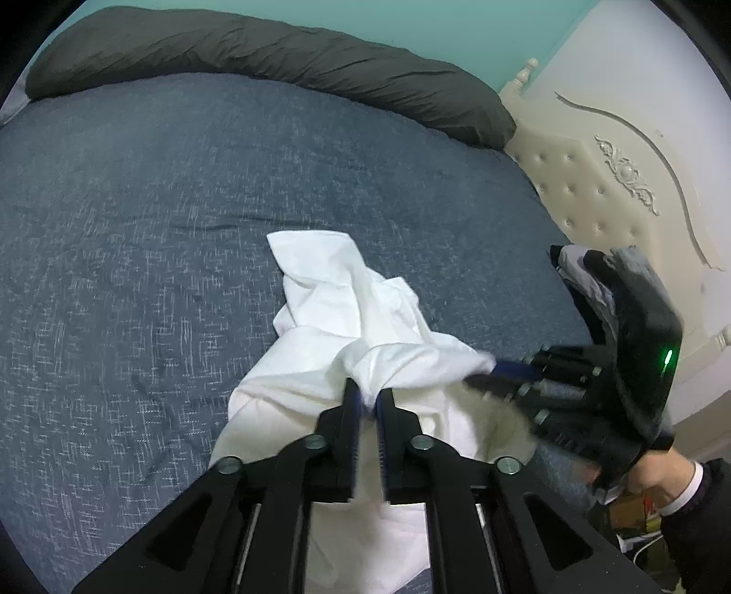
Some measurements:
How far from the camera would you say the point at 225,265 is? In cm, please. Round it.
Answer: Approximately 26 centimetres.
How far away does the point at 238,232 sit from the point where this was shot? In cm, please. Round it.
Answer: Approximately 28 centimetres.
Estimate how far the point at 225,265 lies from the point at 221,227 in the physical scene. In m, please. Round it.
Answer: I get 0.05 metres.
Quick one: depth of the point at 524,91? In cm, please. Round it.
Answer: Maybe 83 centimetres.
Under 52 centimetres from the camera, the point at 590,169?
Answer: No
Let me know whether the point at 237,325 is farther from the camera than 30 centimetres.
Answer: No
